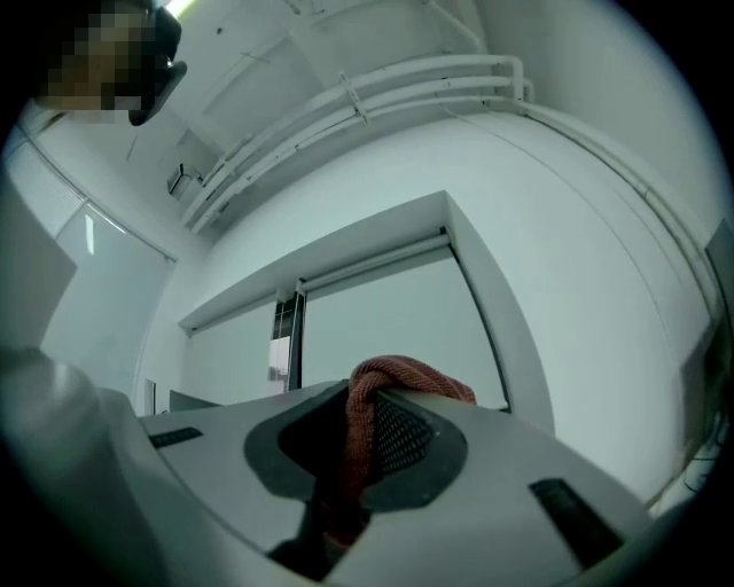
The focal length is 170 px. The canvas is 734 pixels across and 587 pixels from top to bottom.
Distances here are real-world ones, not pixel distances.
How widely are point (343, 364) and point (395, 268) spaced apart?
0.429 meters

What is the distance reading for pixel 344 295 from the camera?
747 millimetres

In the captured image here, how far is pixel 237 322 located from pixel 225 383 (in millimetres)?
367

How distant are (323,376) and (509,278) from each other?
66.0cm

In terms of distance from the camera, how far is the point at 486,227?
0.402m

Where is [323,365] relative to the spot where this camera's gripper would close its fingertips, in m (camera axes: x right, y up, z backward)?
(-0.150, -0.220, -0.526)

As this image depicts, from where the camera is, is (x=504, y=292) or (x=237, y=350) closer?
(x=504, y=292)

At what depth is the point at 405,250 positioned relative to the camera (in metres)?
0.693

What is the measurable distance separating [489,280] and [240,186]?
6.169ft

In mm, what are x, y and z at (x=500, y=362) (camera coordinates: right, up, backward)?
(412, -207, -426)

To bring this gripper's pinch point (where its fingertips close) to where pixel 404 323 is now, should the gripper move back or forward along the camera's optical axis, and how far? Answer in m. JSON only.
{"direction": "forward", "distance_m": 0.488}

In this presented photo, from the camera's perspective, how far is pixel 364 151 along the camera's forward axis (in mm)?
1016

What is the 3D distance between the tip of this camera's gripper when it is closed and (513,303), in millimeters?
397

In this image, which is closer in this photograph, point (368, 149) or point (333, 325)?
point (333, 325)

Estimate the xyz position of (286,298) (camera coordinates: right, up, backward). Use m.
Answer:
(-0.428, -0.022, -0.894)

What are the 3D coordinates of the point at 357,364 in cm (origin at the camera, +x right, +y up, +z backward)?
(-2.6, -24.5, -58.6)

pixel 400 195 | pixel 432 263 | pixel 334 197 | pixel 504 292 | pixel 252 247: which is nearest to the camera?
pixel 504 292

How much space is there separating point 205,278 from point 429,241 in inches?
66.99

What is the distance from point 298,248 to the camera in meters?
0.680

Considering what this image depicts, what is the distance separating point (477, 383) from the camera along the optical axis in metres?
0.424

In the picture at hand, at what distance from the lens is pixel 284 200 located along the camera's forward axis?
3.674 ft

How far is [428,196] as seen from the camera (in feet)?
1.775

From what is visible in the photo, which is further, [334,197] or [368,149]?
[368,149]

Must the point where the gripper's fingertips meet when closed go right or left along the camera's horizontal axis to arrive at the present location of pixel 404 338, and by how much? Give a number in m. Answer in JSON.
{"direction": "right", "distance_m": 0.141}

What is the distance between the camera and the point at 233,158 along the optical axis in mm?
990

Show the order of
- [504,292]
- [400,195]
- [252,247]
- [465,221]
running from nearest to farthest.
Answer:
[504,292]
[465,221]
[400,195]
[252,247]

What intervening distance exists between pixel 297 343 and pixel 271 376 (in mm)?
189
